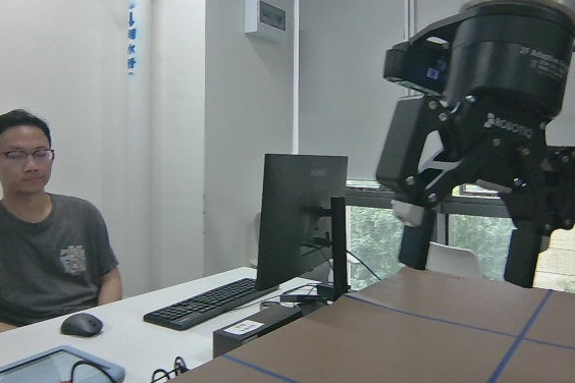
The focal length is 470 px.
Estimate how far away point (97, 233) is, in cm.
168.2
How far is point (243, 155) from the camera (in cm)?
271.9
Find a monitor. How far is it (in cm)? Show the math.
Pixel: (303, 189)
Endpoints: (302, 274), (307, 155)
Size in pixels = sqrt((307 - 302)**2 + (274 - 155)**2) = 119 px
Real size ~ 31.8 cm
Depth = focal length * real size / size in pixels = 470 * 31.8 / 119 = 125.6 cm
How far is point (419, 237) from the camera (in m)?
0.292
